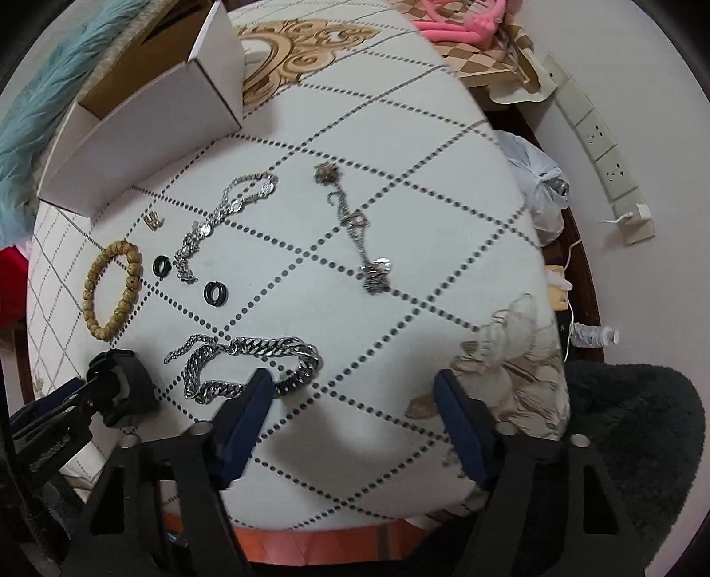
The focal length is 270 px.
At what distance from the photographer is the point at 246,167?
143 mm

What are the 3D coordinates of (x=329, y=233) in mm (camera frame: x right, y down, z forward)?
(-12, -34, 134)

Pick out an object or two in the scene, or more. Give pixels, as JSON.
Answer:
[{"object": "charm chain", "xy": [355, 226]}, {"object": "heavy silver curb chain", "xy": [249, 362]}, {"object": "wall power strip", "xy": [598, 142]}, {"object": "thin silver chain", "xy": [226, 213]}]

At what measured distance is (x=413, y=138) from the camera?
136 mm

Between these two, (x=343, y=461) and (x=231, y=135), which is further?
(x=231, y=135)

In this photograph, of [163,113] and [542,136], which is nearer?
[163,113]

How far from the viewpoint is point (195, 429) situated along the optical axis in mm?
71

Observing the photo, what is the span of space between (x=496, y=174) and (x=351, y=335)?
0.402 feet

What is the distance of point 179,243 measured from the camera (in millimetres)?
142

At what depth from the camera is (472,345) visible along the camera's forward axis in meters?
0.12

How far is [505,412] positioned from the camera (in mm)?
119

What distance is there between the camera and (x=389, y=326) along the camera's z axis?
12.8 centimetres

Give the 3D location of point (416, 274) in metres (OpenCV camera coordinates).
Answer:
(0.031, -0.013, 0.129)

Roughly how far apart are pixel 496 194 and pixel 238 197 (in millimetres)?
147

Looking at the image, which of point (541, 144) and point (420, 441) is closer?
point (420, 441)

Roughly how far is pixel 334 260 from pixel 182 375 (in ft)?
0.36

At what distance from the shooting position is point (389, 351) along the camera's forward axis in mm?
127

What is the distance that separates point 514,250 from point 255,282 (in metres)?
0.14
